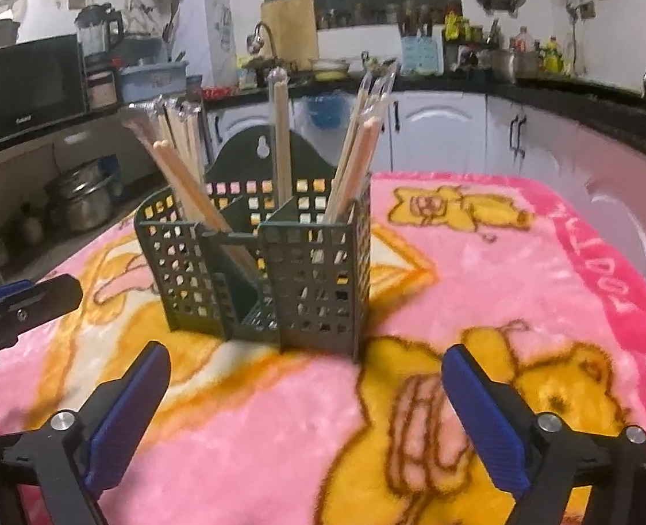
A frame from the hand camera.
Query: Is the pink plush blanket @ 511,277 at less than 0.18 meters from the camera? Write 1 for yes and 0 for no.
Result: 0
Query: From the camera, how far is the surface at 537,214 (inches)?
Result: Estimated at 17.3 inches.
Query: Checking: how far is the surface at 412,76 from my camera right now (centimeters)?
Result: Roughly 137.0 centimeters.
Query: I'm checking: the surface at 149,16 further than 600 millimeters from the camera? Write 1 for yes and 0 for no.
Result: 1
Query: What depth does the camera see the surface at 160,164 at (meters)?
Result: Close to 0.180 meters.
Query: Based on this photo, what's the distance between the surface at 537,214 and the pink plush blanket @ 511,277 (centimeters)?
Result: roughly 18.6 centimeters
